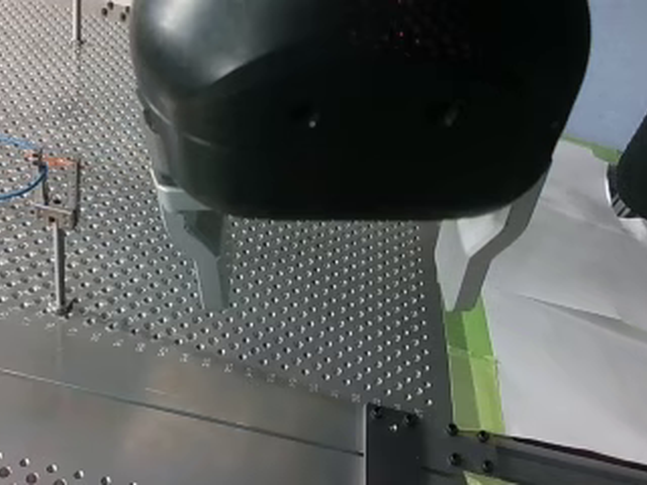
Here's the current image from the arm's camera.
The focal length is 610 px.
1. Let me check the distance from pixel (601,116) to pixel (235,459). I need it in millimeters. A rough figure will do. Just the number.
923
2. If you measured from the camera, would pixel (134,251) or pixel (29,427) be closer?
pixel (29,427)
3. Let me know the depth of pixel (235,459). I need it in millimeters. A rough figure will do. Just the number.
484
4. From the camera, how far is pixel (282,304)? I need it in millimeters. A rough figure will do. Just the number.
622
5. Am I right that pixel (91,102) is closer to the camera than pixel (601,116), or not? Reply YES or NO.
YES
